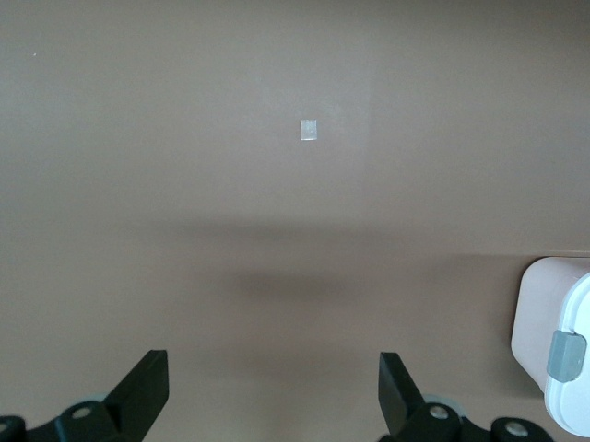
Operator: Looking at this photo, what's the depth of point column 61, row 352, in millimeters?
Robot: Approx. 592 millimeters
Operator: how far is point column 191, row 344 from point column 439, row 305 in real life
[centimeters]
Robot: Approx. 40.8 centimeters
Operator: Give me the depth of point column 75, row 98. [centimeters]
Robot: Approx. 49.9 centimeters
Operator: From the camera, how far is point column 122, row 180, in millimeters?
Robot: Approx. 524 millimeters
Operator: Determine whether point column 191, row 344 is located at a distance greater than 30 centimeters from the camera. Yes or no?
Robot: Yes
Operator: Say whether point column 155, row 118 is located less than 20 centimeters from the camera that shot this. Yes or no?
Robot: No
